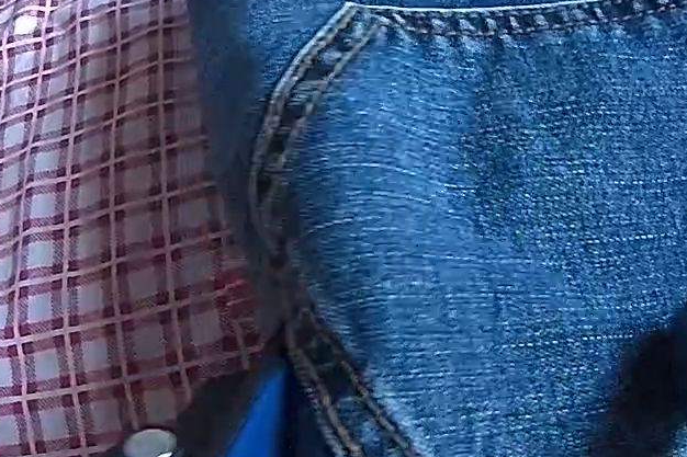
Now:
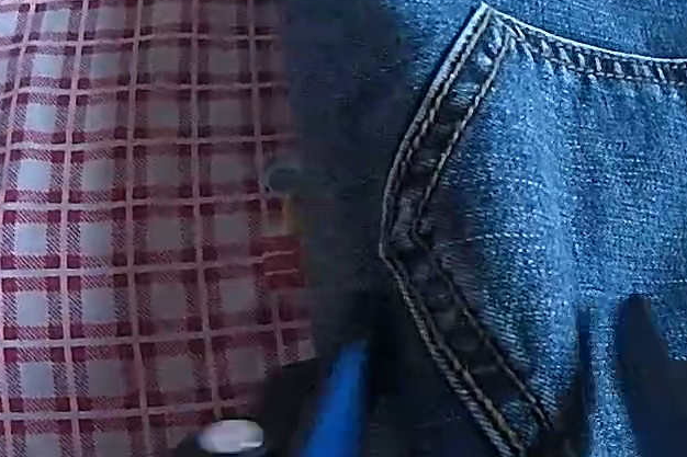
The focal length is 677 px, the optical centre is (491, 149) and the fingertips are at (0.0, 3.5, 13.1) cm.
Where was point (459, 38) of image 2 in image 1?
[309, 43]
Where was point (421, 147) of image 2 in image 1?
[268, 153]
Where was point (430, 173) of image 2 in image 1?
[273, 176]
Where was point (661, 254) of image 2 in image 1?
[618, 206]
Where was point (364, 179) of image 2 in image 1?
[243, 196]
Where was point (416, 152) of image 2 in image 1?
[263, 160]
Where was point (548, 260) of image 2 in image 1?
[389, 241]
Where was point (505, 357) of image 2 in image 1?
[340, 350]
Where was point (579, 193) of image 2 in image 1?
[489, 158]
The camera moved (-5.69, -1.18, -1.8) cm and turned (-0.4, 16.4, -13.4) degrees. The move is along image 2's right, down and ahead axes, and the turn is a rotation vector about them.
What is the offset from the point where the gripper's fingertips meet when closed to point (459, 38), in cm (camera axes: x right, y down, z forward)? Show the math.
Same point in image 1: (309, 43)
Lens distortion: small
Corrected for the turn = (309, 43) rotated by (0.4, -16.4, 13.4) degrees = (115, -44)
Shift in x = 115 - 459 = -344 px
Pixels from centre = 115 - 491 = -376 px
Depth = (focal length * move right - pixels from centre * move ahead) / shift = (677 * (-5.69) - (-376) * (-1.8)) / (-344) = (-3852.13 - 676.8) / (-344) = -4528.93 / (-344) = 13.2 cm
Right of the camera = (x - centre x) * depth / focal length = (459 - 491) * 13.2 / 677 = -0.6 cm
Down from the camera = (y - centre y) * depth / focal length = (38 - 149) * 13.2 / 677 = -2.2 cm
Offset = (right, down, depth) - fingertips = (-0.6, -2.2, 13.2) - (0.0, 3.5, 13.1) = (-0.6, -5.7, 0.1) cm
Is that point where the fingertips would close? no
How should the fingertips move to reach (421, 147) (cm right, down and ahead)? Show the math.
Same point in image 1: (268, 153)
Lens distortion: small
Corrected for the turn = (268, 153) rotated by (0.4, -16.4, 13.4) degrees = (32, 64)
Shift in x = 32 - 421 = -389 px
Pixels from centre = 32 - 491 = -459 px
Depth = (focal length * move right - pixels from centre * move ahead) / shift = (677 * (-5.69) - (-459) * (-1.8)) / (-389) = (-3852.13 - 826.2) / (-389) = -4678.33 / (-389) = 12.0 cm
Right of the camera = (x - centre x) * depth / focal length = (421 - 491) * 12.0 / 677 = -1.2 cm
Down from the camera = (y - centre y) * depth / focal length = (147 - 149) * 12.0 / 677 = 0.0 cm
Offset = (right, down, depth) - fingertips = (-1.2, 0.0, 12.0) - (0.0, 3.5, 13.1) = (-1.2, -3.5, -1.1) cm
Is that point where the fingertips would close? no
